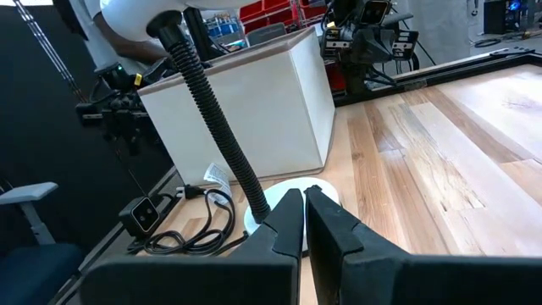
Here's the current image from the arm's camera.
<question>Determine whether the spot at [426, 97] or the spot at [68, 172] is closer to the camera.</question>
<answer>the spot at [426, 97]</answer>
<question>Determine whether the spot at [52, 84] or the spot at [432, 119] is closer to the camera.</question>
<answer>the spot at [432, 119]</answer>
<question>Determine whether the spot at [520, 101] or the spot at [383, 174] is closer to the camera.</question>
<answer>the spot at [383, 174]</answer>
